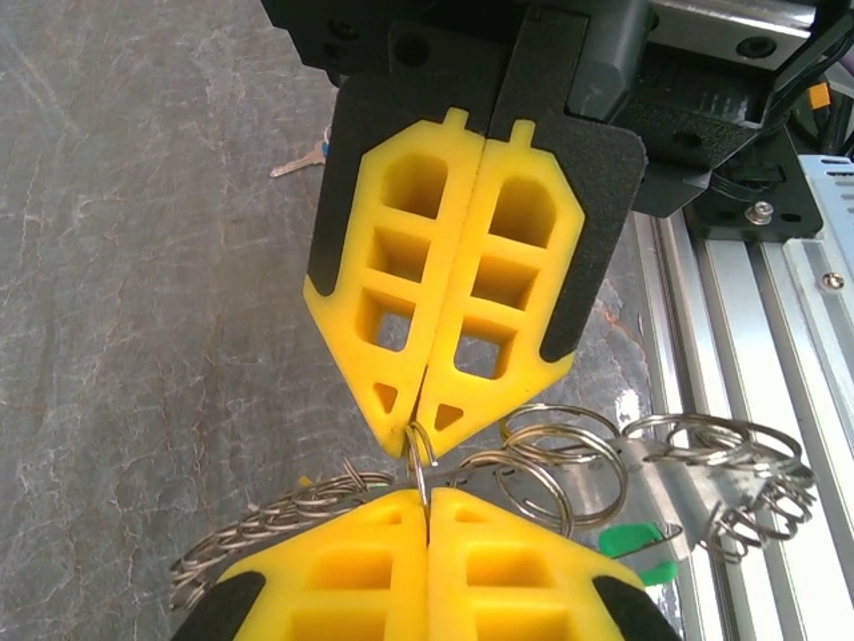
Is the aluminium rail located at (747, 335) to your left, gripper-wise? no
Looking down the gripper's axis, how far ahead of the tips is the aluminium rail located at (747, 335), in cm? Digits only. 16.6
